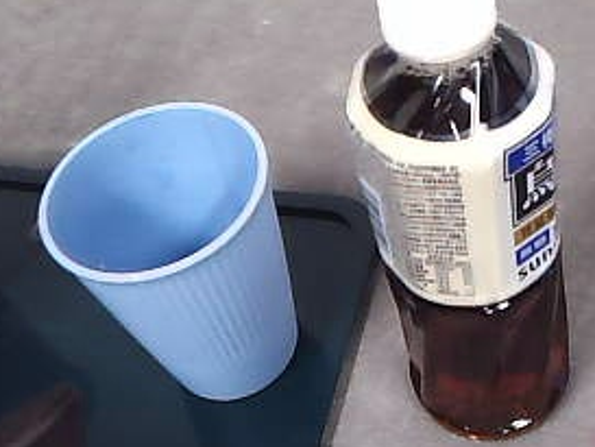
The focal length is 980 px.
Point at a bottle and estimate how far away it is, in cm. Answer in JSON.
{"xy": [447, 110], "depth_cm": 26.1}
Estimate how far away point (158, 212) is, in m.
0.402
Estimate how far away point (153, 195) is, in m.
0.396
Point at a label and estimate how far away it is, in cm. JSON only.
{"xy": [463, 212], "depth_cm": 27.8}
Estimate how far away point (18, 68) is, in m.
0.567
